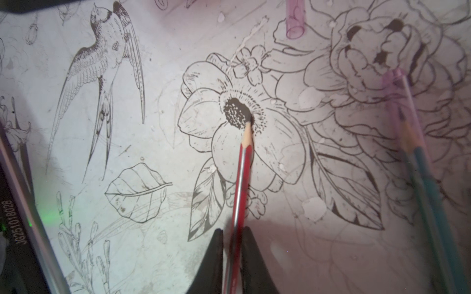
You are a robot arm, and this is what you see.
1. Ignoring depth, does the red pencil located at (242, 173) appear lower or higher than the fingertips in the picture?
higher
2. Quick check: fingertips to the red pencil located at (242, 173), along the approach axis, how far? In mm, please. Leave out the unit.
19
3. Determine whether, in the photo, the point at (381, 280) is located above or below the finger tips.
below
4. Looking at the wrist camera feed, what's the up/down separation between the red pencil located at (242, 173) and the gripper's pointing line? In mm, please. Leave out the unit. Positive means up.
+29
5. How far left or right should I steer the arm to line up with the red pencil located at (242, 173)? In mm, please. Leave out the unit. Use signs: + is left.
-6
